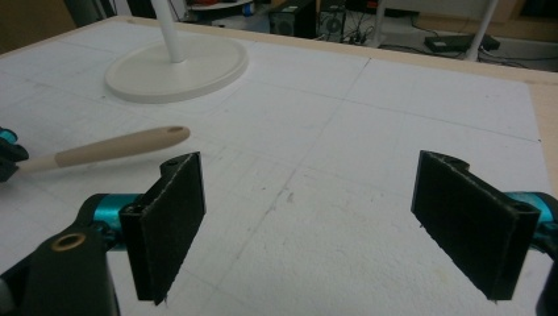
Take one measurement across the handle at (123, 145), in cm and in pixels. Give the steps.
Physical size: about 14.9 cm
Edge pixels: (19, 169), (190, 131)
Size in pixels = sqrt((190 - 19)^2 + (169 - 131)^2) = 175 px
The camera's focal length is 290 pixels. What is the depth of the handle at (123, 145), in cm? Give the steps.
Distance = focal length * physical size / size in pixels = 290 * 14.9 / 175 = 24.7 cm
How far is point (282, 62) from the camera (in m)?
0.432
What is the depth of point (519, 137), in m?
0.276
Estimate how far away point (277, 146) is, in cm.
28.4
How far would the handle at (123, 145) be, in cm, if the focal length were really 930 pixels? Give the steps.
Distance = focal length * physical size / size in pixels = 930 * 14.9 / 175 = 79.2 cm
